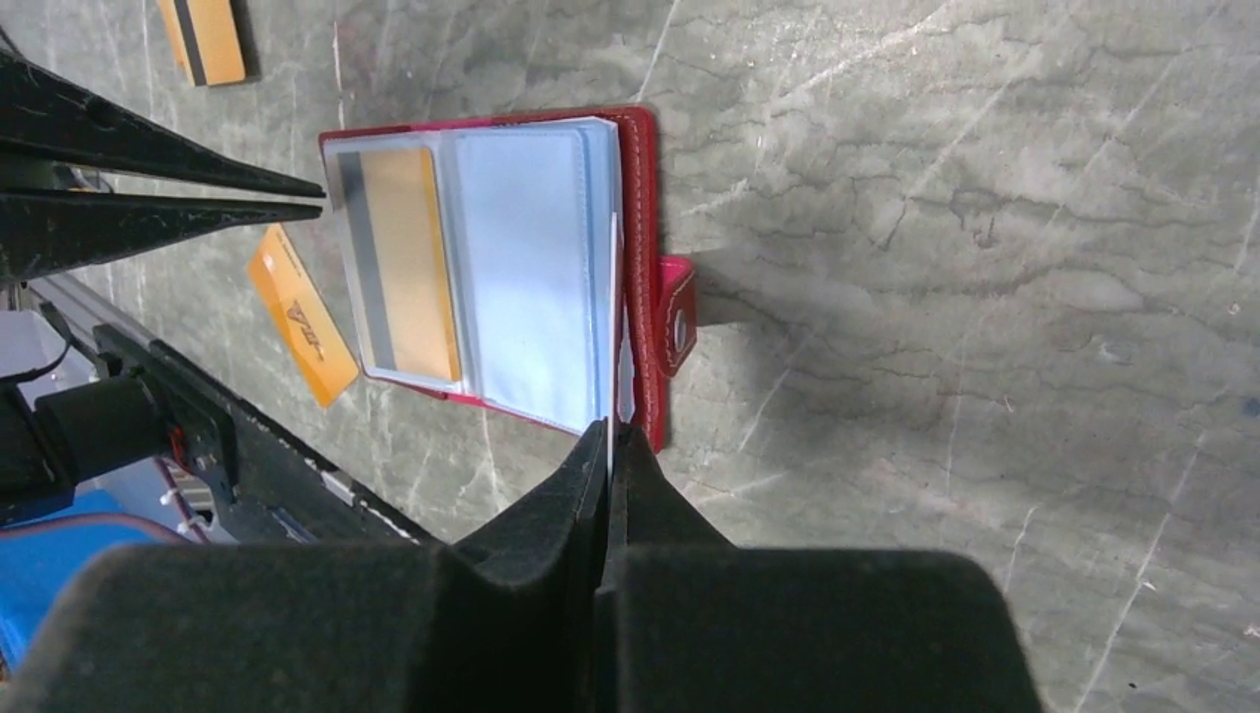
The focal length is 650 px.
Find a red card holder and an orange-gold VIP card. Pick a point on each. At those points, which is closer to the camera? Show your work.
Red card holder: at (658, 281), depth: about 18.5 cm
Orange-gold VIP card: at (281, 281), depth: about 32.0 cm
Comparison: 18.5 < 32.0
Closer to the camera: red card holder
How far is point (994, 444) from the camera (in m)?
0.15
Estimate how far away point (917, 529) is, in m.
0.17
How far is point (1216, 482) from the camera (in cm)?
12.5
